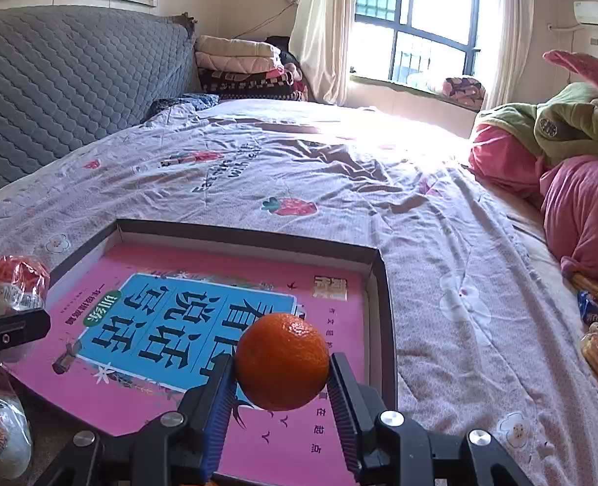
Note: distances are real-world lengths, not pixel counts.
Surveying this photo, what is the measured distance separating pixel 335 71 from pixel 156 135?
205.2 cm

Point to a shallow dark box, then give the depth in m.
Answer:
[382, 294], 0.239 m

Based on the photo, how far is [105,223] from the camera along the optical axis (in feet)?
1.134

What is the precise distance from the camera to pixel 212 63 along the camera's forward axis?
5.158ft

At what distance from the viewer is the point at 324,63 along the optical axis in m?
2.203

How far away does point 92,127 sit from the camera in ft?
2.671

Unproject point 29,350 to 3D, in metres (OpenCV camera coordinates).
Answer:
(-0.230, 0.082, 0.167)

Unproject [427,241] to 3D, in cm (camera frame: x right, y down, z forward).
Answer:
(16.8, -0.6, 37.2)

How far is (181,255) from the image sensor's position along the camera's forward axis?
0.305 metres

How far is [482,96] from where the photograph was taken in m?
2.248

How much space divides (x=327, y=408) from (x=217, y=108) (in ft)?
4.555

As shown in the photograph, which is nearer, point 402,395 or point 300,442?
point 300,442

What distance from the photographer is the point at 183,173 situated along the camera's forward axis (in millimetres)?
484

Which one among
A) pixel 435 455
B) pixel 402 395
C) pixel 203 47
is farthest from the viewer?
pixel 203 47

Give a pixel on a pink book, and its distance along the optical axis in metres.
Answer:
(169, 319), 0.223 metres

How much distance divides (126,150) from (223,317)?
1.895 ft

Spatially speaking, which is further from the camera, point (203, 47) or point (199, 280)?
point (203, 47)

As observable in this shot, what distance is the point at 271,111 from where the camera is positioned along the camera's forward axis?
1.198 metres

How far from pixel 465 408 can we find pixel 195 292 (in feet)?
0.794
